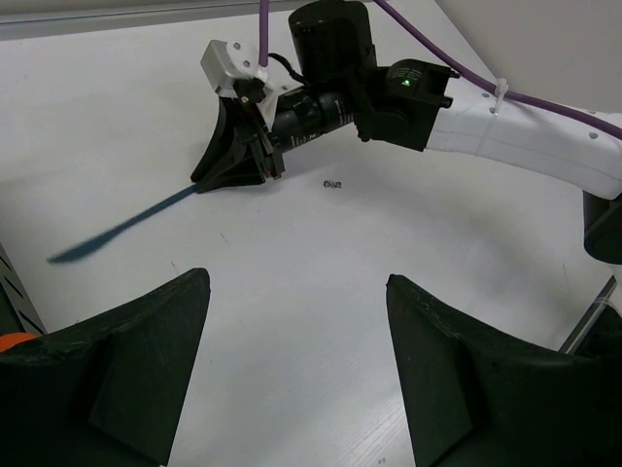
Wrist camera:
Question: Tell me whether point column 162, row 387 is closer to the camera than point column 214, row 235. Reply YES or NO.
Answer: YES

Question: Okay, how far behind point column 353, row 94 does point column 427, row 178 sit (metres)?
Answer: 0.235

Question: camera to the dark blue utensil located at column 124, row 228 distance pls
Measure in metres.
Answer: 0.395

